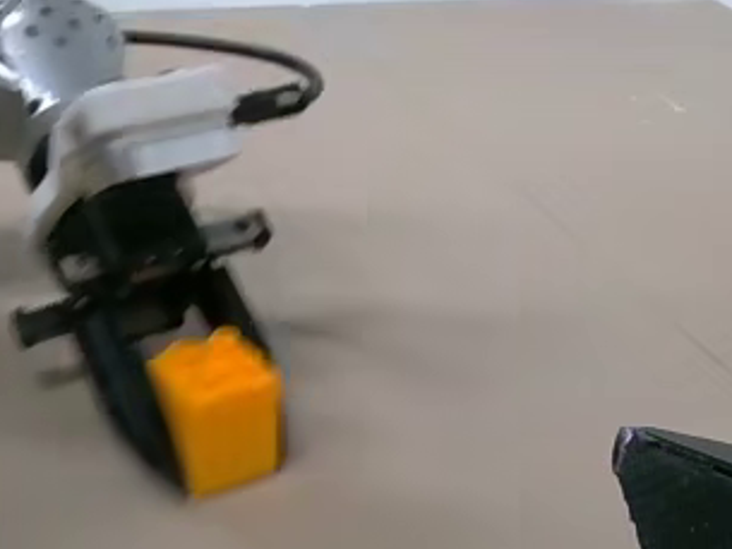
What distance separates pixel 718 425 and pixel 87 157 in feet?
0.770

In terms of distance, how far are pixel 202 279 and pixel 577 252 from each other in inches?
7.87

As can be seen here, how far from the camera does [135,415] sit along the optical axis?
0.935 ft

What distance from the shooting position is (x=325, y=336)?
0.369 m

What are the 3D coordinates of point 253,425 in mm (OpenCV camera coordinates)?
(-34, 45, 281)

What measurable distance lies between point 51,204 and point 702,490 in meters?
0.248

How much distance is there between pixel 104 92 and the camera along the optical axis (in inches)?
11.15

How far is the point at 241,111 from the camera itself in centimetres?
36.3

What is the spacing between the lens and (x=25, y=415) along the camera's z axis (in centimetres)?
30.8

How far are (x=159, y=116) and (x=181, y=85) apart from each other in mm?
14

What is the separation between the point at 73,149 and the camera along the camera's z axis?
28.1 centimetres

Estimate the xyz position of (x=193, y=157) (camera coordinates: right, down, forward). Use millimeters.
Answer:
(-53, -36, 292)

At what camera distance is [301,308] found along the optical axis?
38.5cm

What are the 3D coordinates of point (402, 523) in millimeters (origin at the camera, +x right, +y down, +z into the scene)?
(11, 74, 283)

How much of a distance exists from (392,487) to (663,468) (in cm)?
20.7

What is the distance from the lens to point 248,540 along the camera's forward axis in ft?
0.881

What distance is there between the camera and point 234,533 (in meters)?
0.271
